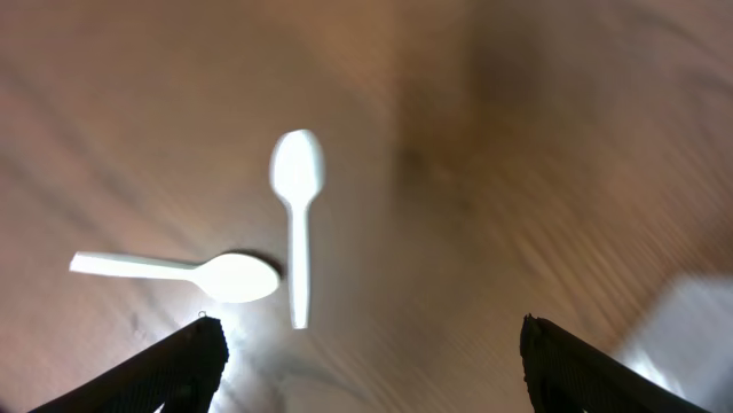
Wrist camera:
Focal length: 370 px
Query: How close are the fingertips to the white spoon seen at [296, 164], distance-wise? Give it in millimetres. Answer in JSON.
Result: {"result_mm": 243}
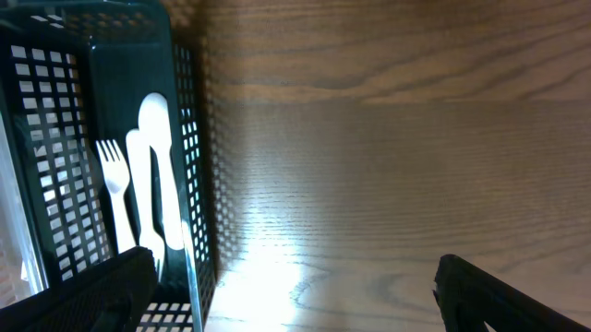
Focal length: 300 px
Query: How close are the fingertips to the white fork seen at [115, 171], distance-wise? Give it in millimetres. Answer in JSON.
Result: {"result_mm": 266}
